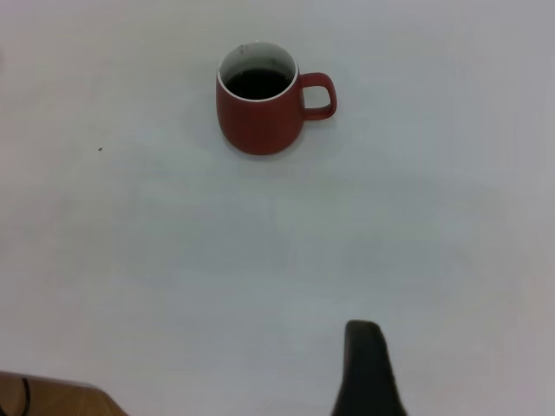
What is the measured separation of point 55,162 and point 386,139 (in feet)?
1.19

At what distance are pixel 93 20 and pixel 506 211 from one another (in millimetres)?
549

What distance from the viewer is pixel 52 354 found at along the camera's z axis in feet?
1.55

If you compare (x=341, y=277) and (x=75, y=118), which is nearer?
(x=341, y=277)

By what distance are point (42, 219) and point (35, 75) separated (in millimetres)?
202

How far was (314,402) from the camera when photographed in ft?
1.49

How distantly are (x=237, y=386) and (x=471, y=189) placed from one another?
314 mm

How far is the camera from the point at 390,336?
48.2cm

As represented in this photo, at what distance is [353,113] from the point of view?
0.61m

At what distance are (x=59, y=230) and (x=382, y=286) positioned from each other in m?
0.33

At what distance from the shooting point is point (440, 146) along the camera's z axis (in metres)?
0.59

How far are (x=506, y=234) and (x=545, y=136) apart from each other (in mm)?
142

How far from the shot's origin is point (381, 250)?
524 mm

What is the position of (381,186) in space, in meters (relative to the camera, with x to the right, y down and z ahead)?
(0.116, -0.027, 0.561)

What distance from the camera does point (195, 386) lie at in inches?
18.08

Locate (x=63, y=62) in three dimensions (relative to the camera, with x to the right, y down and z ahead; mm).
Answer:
(-254, -182, 647)

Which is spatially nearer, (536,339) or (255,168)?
(536,339)

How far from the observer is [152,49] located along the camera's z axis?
2.161 feet

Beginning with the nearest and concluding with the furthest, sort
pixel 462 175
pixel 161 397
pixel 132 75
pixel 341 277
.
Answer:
pixel 161 397 < pixel 341 277 < pixel 462 175 < pixel 132 75

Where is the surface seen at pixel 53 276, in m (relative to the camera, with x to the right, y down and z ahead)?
(-0.210, 0.061, 0.510)

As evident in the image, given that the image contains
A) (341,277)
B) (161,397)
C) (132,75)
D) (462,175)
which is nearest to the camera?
(161,397)

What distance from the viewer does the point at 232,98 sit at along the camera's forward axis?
0.51 metres

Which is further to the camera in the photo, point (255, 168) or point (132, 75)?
point (132, 75)
